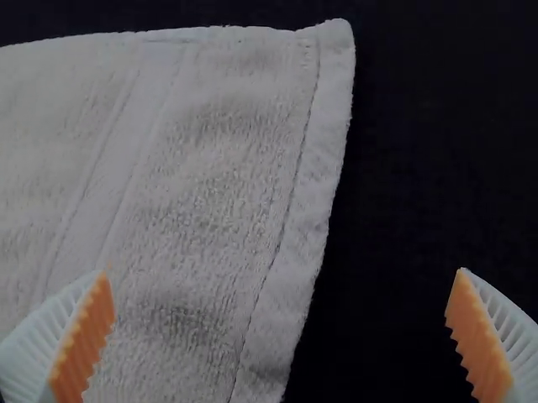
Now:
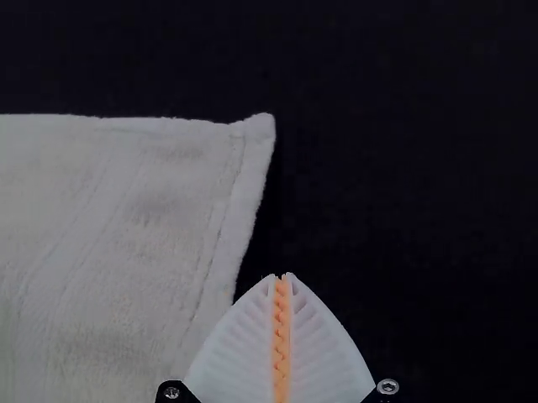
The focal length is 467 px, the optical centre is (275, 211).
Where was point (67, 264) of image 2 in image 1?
[79, 209]
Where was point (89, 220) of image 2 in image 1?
[107, 155]
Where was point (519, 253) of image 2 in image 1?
out of view
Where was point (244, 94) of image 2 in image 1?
[289, 16]
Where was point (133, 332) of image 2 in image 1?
[165, 286]
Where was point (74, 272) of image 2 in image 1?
[87, 217]
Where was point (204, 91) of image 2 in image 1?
[242, 15]
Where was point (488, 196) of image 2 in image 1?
out of view
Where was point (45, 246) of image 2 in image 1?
[52, 190]
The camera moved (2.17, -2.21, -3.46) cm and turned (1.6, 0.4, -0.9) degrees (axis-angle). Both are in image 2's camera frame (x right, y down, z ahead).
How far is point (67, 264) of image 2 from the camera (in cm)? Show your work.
In image 1: (79, 209)
Lens distortion: too large to triangulate
Depth by eye: about 19.2 cm
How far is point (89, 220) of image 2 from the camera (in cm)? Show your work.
In image 1: (107, 155)
Lens distortion: too large to triangulate
Depth by eye: about 20.4 cm
